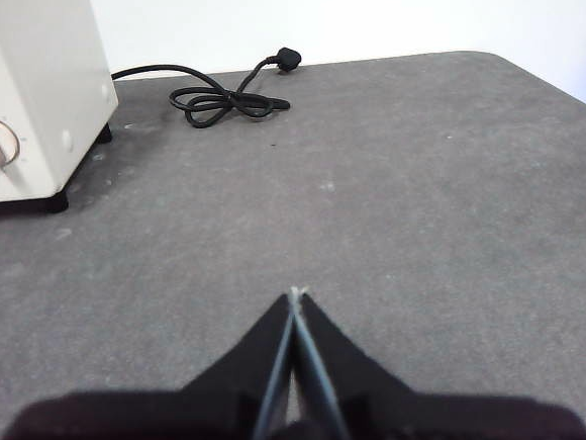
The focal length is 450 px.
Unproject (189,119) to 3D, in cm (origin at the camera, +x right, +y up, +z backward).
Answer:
(-12.3, 11.9, -54.2)

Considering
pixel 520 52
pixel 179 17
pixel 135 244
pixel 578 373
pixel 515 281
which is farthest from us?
pixel 520 52

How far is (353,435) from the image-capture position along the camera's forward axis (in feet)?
0.21

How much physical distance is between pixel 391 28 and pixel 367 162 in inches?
14.00

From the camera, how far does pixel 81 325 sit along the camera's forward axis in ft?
0.94

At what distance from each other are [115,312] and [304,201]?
176 millimetres

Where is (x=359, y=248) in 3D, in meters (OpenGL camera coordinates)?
(0.049, -0.021, -0.337)

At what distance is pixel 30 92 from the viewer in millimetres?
341

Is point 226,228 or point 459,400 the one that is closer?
point 459,400

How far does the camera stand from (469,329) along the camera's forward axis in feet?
0.89

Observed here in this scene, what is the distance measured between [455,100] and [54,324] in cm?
49.7

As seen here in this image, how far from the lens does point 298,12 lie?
26.64 inches

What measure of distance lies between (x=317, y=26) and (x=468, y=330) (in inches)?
21.90

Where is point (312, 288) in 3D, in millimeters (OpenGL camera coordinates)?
(13, -46, -305)

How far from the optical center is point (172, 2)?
656 mm

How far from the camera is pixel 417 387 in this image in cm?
24.0

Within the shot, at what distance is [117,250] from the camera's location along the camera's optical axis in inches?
13.76

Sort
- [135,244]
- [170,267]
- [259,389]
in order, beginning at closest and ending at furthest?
[259,389], [170,267], [135,244]

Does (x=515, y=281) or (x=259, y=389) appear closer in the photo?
(x=259, y=389)

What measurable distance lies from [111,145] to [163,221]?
0.18 m

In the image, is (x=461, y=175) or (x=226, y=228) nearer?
(x=226, y=228)

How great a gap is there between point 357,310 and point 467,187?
0.18 m

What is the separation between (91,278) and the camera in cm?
32.4
